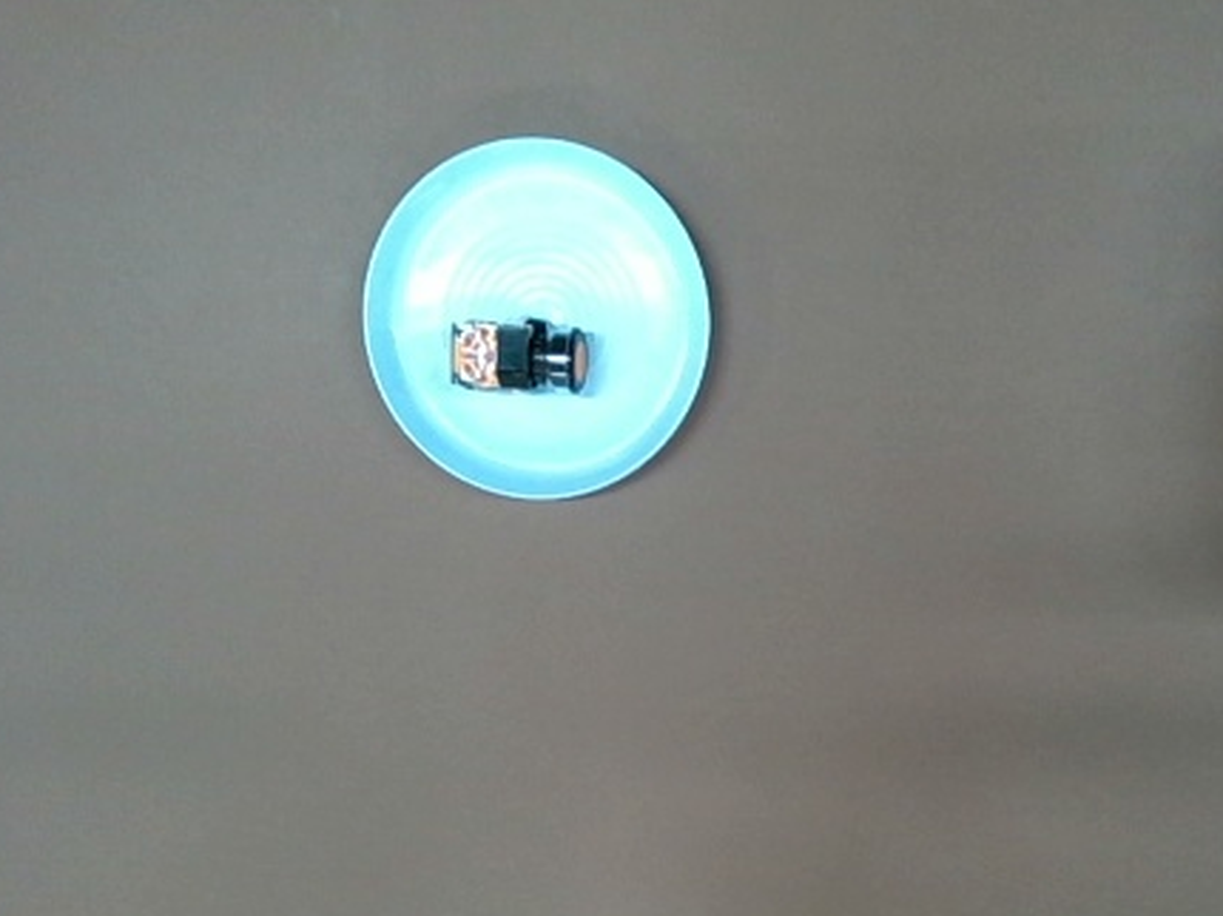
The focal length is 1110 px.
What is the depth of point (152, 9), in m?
0.575
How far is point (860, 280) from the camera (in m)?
0.584
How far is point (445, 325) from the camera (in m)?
0.594
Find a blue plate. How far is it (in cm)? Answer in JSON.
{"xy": [521, 229], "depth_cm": 58.0}
